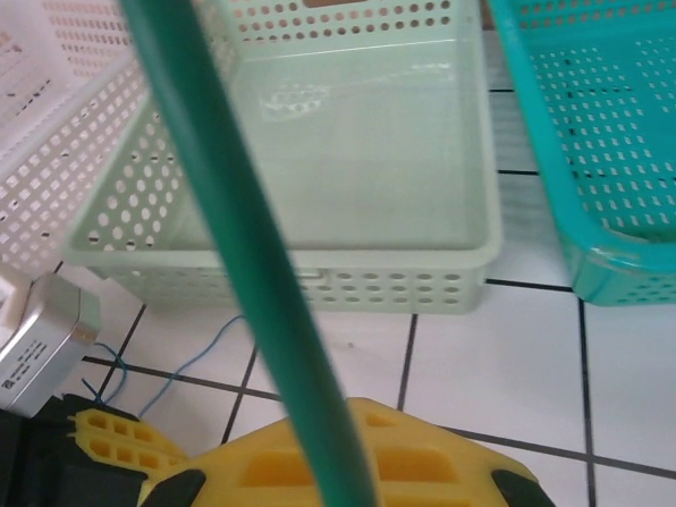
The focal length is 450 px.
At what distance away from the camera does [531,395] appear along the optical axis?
0.25 meters

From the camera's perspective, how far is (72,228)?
274 millimetres

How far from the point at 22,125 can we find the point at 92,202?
0.32 m

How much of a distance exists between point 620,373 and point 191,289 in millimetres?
263

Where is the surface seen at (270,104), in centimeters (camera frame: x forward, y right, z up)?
(44.4, -6.7, 14.7)

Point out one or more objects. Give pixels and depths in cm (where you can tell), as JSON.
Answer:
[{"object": "pale green basket", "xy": [315, 270], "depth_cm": 23.2}, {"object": "green cable", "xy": [236, 231]}]

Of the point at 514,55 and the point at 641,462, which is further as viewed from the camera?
the point at 514,55

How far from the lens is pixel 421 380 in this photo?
26.6 cm

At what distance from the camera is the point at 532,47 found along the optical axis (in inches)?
16.43

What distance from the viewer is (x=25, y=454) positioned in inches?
6.94

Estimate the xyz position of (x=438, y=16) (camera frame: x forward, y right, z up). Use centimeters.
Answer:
(43.4, 9.7, 23.0)

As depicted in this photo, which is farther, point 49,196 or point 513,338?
point 49,196

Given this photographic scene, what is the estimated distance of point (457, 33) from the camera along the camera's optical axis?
0.44 metres

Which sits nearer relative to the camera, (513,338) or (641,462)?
(641,462)

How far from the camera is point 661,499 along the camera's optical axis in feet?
0.70

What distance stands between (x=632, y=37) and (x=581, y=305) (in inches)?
11.21

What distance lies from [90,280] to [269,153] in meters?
0.18

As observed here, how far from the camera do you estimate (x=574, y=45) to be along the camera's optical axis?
41.2 centimetres
